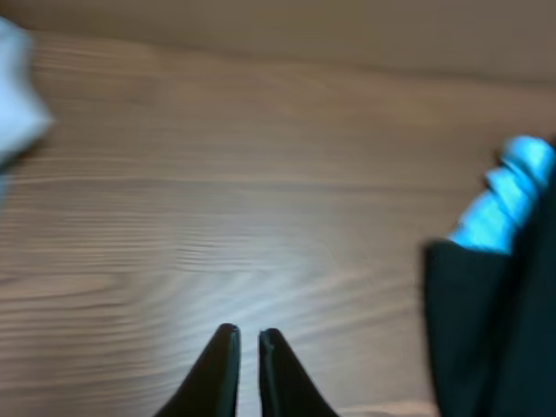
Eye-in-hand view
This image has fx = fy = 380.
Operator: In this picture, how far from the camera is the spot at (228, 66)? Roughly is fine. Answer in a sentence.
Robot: Its depth is about 17 inches.
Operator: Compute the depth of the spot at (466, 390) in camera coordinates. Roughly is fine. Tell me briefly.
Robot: Close to 14 inches.
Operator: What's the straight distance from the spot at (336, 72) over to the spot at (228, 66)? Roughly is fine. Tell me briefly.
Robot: Best guess: 5 inches.
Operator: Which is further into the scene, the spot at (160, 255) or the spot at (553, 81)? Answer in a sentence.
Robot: The spot at (553, 81) is further.
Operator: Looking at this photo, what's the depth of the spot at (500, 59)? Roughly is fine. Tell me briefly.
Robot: 20 inches or so.
